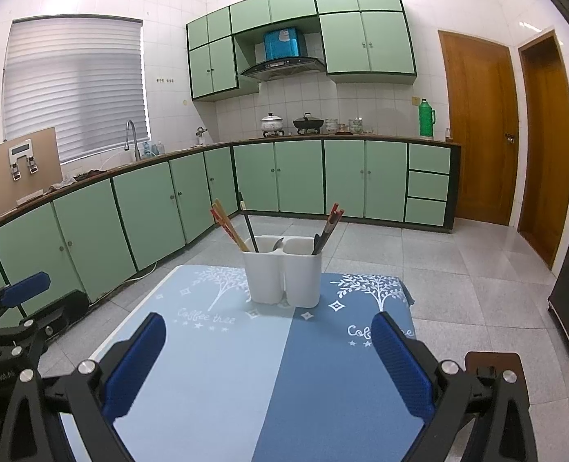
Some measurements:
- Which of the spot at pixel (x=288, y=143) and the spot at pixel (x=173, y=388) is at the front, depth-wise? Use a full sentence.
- Between the spot at pixel (x=288, y=143) and the spot at pixel (x=173, y=388), the one more in the foreground is the spot at pixel (x=173, y=388).
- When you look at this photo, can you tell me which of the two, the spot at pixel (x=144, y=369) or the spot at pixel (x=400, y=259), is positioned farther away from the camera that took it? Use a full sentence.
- Of the spot at pixel (x=144, y=369) and the spot at pixel (x=400, y=259), the more distant from the viewpoint is the spot at pixel (x=400, y=259).
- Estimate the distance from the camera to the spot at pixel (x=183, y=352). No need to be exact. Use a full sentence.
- The depth of the spot at pixel (x=183, y=352) is 37 cm.
